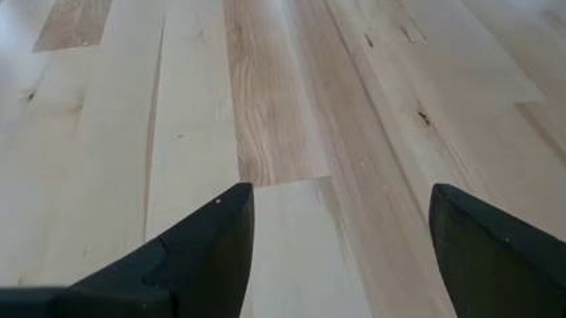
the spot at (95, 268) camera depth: 7.5 in.
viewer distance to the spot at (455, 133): 9.0 in.
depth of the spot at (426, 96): 9.8 in.
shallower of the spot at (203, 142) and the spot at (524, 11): The spot at (203, 142).
